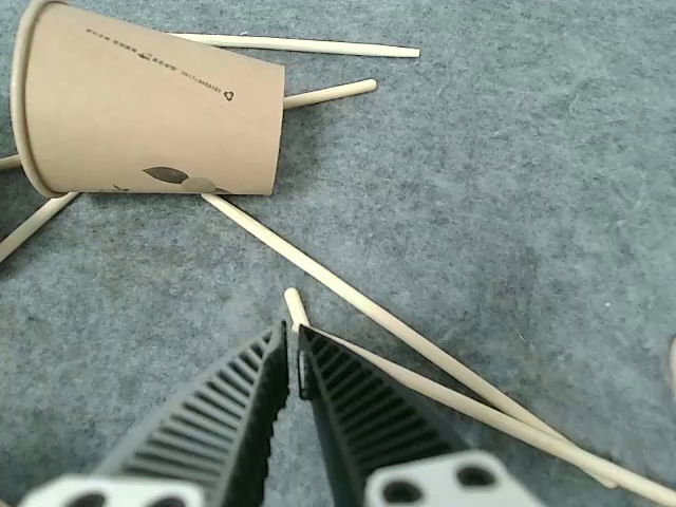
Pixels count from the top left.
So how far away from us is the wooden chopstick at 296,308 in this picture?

0.165 meters

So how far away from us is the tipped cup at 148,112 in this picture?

0.143 meters

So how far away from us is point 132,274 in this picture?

0.168 meters

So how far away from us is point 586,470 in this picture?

0.153 meters

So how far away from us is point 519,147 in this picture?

0.194 meters

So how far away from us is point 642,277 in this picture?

0.181 meters

